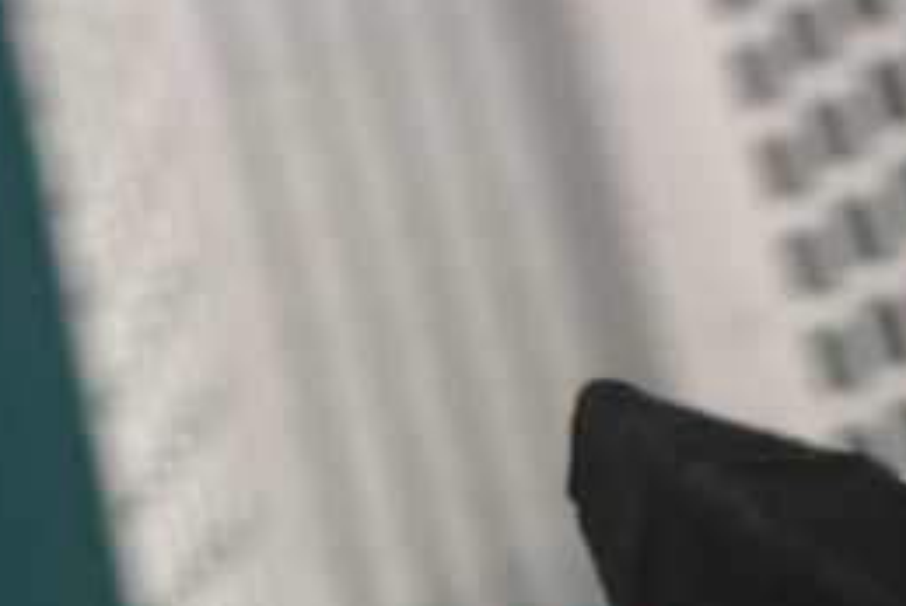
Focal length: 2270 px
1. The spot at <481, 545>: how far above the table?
0 mm
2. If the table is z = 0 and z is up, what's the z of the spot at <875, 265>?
42 mm
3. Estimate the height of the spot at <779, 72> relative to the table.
30 mm
